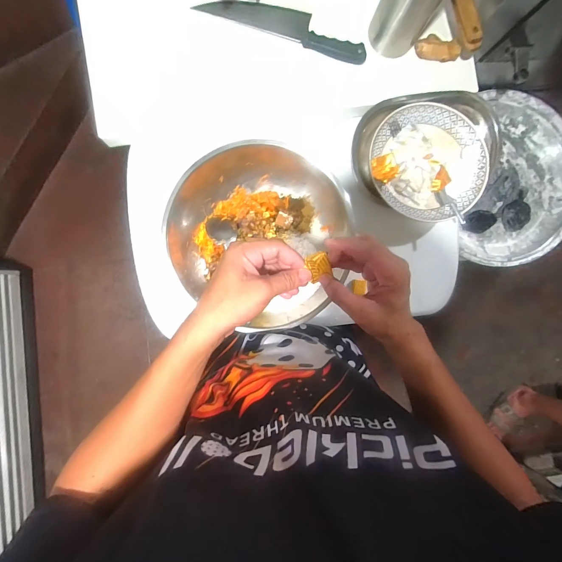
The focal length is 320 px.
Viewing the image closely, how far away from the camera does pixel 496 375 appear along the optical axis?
141.9cm

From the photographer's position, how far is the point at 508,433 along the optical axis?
1.354 m

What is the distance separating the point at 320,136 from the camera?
2.093 feet

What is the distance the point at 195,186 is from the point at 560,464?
6.207ft

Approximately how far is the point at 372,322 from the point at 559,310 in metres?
1.557

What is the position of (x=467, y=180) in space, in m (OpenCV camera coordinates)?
(0.353, -0.191, 0.598)

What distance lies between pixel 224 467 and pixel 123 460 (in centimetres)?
12.1

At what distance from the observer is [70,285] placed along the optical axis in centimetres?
121.9

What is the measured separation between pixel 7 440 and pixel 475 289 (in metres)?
1.876

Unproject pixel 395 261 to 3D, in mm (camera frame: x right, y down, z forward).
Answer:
(117, -20, 322)

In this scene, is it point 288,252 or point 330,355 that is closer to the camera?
point 288,252

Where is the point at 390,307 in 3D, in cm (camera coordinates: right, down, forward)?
(11.1, 2.7, 32.1)

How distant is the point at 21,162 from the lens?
1.078 meters

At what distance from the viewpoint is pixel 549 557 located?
0.177m

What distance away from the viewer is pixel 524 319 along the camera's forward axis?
1385 millimetres

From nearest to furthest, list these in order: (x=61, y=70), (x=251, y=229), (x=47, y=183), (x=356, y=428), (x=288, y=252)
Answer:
1. (x=356, y=428)
2. (x=288, y=252)
3. (x=251, y=229)
4. (x=61, y=70)
5. (x=47, y=183)

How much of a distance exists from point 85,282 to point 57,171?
422 mm

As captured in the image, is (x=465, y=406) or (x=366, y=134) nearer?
(x=465, y=406)

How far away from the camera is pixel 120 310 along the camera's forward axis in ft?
4.209

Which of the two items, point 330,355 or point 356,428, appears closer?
point 356,428

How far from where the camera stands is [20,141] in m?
1.038

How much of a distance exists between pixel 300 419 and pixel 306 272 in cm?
14.1

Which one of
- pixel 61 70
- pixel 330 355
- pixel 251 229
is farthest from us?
pixel 61 70
